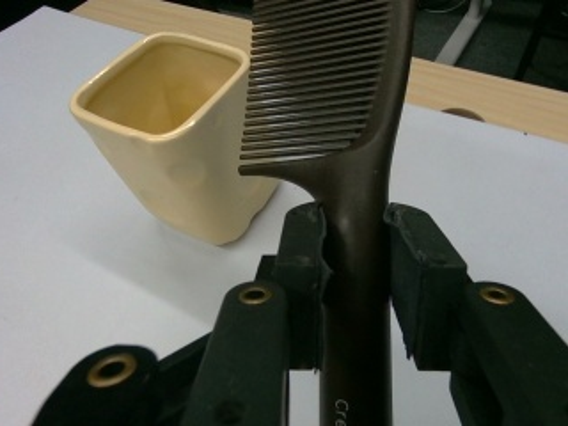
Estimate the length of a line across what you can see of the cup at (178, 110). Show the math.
Actual size: about 12.5 cm
Endpoints: (130, 49), (258, 210)
Size in the image = sqrt((258 - 130)^2 + (210 - 49)^2) = 206 px
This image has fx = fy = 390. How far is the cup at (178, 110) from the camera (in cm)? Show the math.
Distance from the camera = focal length * actual size / size in the image = 390 * 12.5 / 206 = 23.7 cm
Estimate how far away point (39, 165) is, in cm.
33.5
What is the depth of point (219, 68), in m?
0.236
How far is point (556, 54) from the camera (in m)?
1.369
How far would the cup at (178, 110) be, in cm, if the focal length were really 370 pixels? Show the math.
Distance from the camera = focal length * actual size / size in the image = 370 * 12.5 / 206 = 22.5 cm
